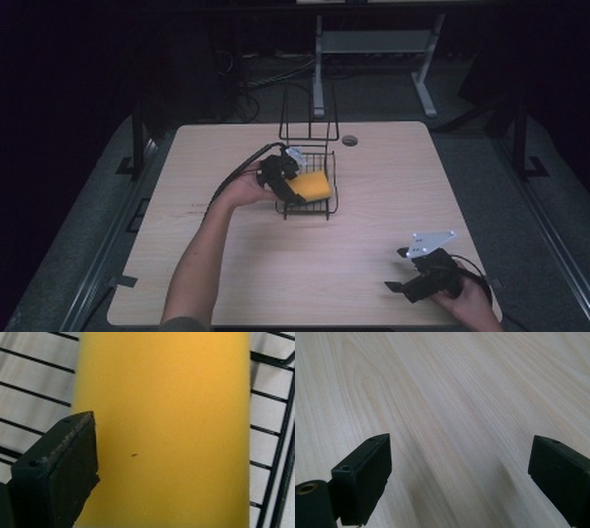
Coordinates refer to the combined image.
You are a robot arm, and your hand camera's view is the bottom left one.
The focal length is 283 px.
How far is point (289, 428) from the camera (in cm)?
17.1
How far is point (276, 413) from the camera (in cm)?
17.4
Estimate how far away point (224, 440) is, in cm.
11.1
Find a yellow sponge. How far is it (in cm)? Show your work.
Position in the image: (164, 392)
Edge pixels: (73, 400), (248, 400)
Span in the image = 248 - 73 = 175 px
Real span ≈ 7.2 cm
Depth = focal length * real span / span in the image = 283 * 7.2 / 175 = 11.6 cm
